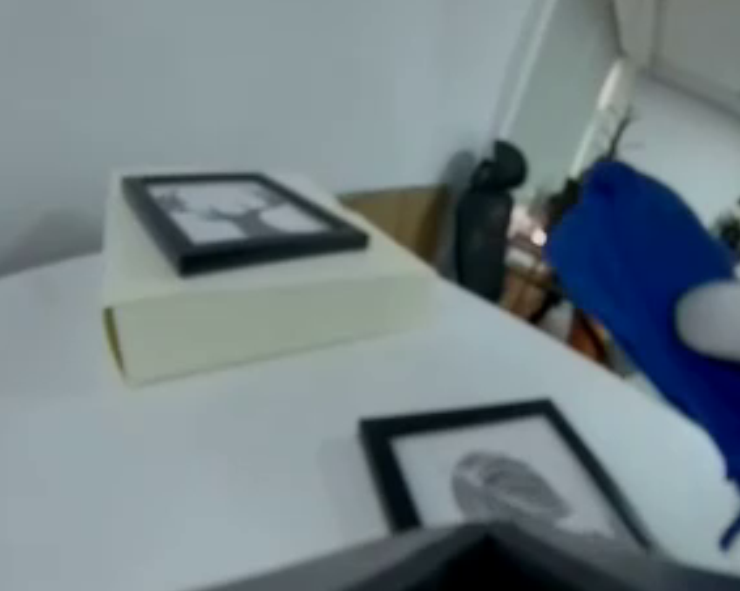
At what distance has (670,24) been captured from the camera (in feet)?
8.195

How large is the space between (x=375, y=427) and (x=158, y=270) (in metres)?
0.168

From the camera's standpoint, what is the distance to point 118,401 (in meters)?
0.233

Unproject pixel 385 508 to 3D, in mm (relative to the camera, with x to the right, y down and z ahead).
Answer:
(4, 109, 188)

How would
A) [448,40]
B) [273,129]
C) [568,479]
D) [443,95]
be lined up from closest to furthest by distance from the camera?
[568,479] → [273,129] → [448,40] → [443,95]

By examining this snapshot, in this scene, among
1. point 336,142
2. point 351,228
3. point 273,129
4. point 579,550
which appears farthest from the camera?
point 336,142

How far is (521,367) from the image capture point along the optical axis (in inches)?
12.88

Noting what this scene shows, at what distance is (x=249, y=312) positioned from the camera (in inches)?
10.44

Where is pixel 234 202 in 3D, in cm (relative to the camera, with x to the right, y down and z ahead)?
(-12.4, -8.4, 36.4)

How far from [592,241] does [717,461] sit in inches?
11.44

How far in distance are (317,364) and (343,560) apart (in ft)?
0.714

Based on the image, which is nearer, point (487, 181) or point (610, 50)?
point (487, 181)

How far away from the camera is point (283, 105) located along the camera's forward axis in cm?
63.5

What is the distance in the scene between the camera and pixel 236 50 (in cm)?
51.8

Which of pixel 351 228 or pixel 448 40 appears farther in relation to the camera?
pixel 448 40

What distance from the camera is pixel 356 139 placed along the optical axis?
822mm

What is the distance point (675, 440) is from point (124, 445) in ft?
1.322

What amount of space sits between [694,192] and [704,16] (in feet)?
6.083

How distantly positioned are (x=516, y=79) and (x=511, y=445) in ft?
4.654

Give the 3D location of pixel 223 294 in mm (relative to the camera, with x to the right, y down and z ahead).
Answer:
(-91, -1, 250)

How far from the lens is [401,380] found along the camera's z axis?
0.291m

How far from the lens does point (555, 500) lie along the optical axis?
0.643 ft

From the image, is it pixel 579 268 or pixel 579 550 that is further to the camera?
pixel 579 268
